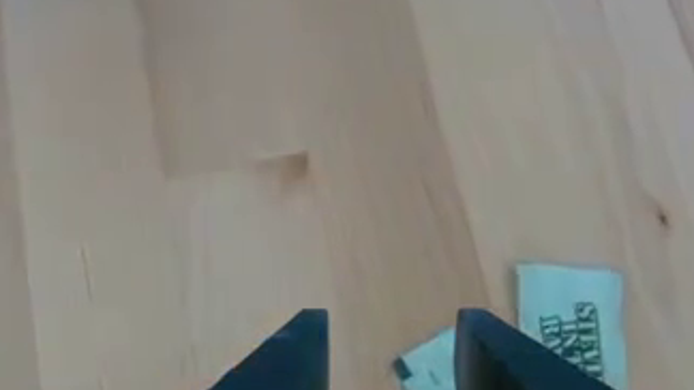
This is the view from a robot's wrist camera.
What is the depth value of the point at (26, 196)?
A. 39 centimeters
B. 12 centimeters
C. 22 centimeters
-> C.
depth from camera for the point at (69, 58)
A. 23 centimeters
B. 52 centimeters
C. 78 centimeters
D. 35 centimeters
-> A.
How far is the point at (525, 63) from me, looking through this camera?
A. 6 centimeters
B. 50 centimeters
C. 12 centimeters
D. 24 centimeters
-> D.
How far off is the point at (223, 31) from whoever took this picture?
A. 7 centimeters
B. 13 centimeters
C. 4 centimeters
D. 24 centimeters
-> D.
